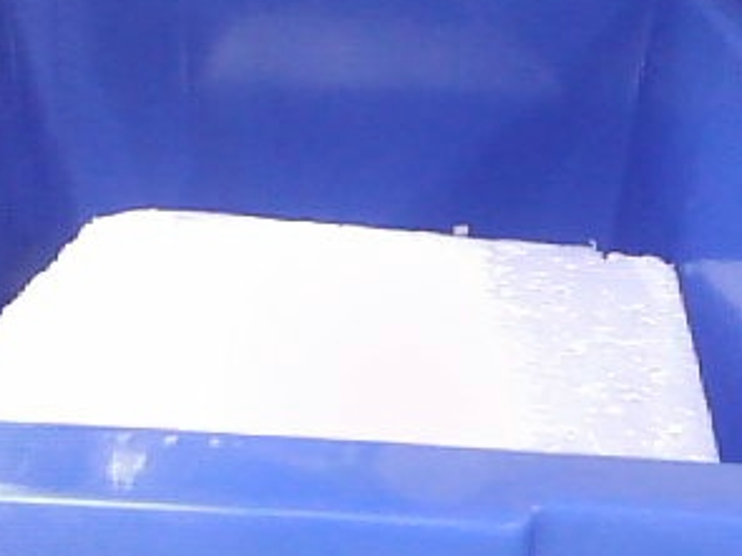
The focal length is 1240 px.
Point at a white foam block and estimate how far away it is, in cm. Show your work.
Location: (174, 318)
Edges: (6, 311), (692, 350)
Size in pixels = sqrt((692 - 6)**2 + (350 - 311)**2) = 687 px
Physical size ~ 24.5 cm
Depth = focal length * physical size / size in pixels = 1240 * 24.5 / 687 = 44.2 cm
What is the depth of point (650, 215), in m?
0.556
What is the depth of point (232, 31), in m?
0.617
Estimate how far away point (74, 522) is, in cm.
18.3
